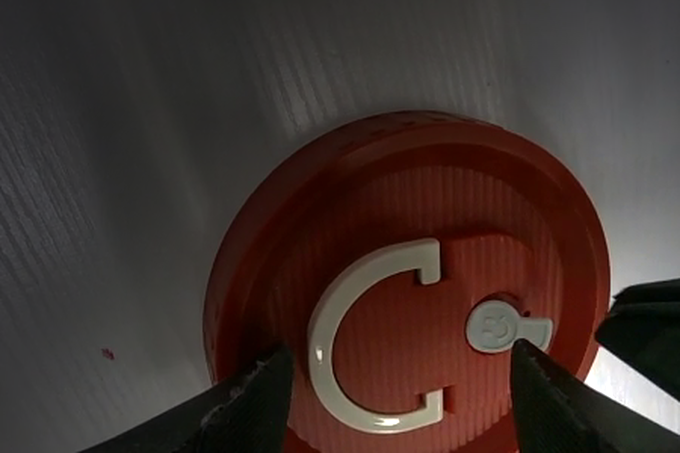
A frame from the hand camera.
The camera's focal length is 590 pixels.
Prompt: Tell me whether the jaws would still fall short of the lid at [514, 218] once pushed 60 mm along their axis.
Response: no

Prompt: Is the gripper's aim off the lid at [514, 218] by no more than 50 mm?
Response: yes

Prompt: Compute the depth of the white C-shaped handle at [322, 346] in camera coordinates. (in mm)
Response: The distance from the camera to the white C-shaped handle at [322, 346] is 148 mm.

